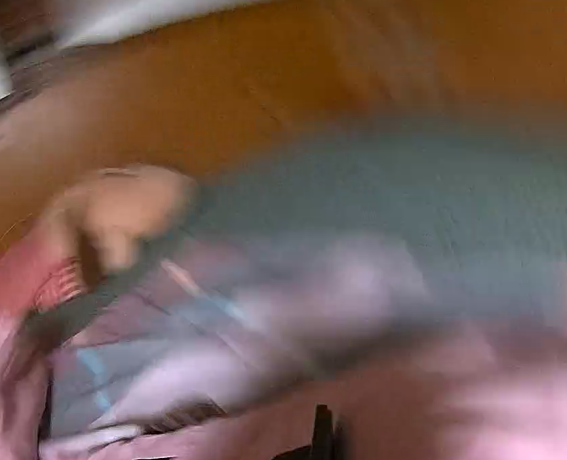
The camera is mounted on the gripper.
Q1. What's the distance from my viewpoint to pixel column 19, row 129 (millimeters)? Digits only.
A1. 951

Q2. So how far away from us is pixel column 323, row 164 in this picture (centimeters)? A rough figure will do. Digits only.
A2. 106

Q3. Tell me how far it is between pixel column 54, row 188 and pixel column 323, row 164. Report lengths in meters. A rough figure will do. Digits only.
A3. 0.73

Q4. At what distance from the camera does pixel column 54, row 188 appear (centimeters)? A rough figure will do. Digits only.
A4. 102

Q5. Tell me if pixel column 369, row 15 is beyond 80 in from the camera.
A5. nope

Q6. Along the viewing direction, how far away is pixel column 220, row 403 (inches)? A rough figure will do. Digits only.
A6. 15

